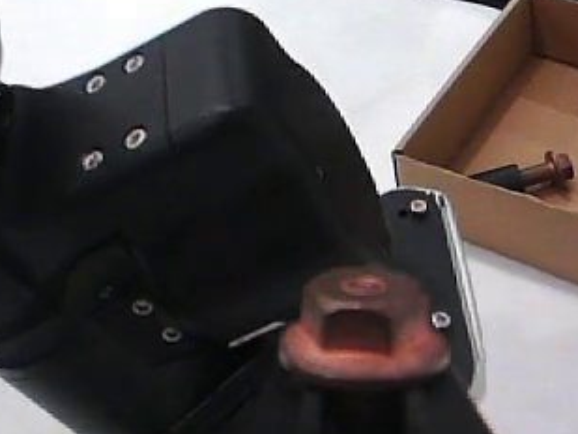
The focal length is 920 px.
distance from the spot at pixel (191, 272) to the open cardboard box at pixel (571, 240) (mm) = 261
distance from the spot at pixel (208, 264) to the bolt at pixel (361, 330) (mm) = 105
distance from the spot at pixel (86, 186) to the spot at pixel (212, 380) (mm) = 68
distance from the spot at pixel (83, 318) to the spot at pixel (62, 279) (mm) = 12
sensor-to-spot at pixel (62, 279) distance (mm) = 205
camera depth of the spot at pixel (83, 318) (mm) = 213
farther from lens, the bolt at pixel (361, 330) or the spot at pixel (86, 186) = spot at pixel (86, 186)
